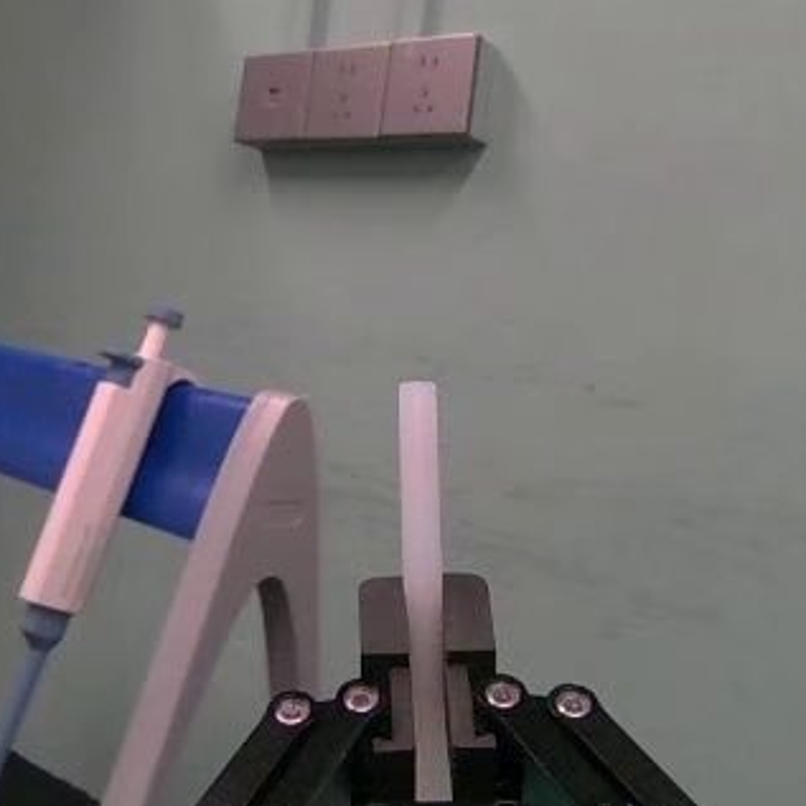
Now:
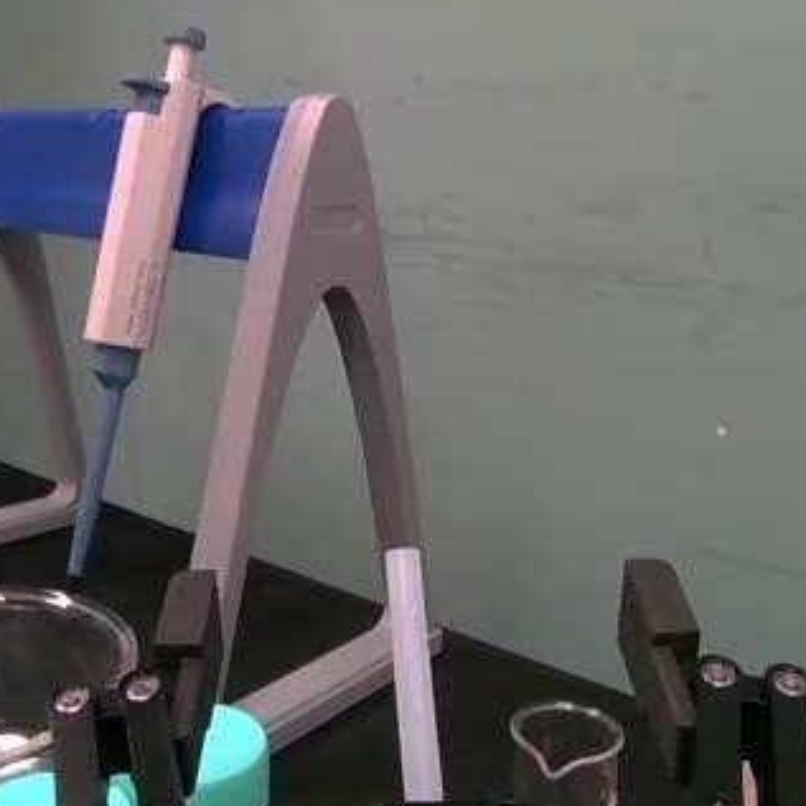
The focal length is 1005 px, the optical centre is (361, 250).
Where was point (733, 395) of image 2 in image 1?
[636, 702]
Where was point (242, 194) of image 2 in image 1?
[195, 475]
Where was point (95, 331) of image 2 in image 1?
[31, 591]
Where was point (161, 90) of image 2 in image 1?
[134, 365]
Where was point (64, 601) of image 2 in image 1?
out of view
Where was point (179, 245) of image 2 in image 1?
[126, 512]
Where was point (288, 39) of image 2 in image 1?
[250, 283]
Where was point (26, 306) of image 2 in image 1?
out of view
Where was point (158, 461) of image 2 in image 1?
[48, 686]
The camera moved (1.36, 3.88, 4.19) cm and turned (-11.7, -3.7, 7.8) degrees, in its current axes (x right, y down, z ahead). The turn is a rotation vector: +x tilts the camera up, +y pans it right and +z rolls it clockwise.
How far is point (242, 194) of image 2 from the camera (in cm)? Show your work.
In image 1: (195, 475)
Lens distortion: small
Corrected for the turn = (195, 475) rotated by (11.7, 3.7, -7.8) degrees = (282, 281)
Shift in y = 281 − 194 = 87 px
Pixels from centre = 281 − 250 = 31 px
Depth = (focal length × move down − pixels from centre × move ahead) / shift = (1005 × 3.88 − 31 × 4.19) / 87 = (3899.4 − 129.89) / 87 = 3769.51 / 87 = 43.3 cm
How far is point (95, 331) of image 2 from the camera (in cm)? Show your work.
In image 1: (31, 591)
Lens distortion: small
Corrected for the turn = (31, 591) rotated by (11.7, 3.7, -7.8) degrees = (148, 405)
Shift in y = 405 − 331 = 74 px
Pixels from centre = 405 − 250 = 155 px
Depth = (focal length × move down − pixels from centre × move ahead) / shift = (1005 × 3.88 − 155 × 4.19) / 74 = (3899.4 − 649.45) / 74 = 3249.95 / 74 = 43.9 cm
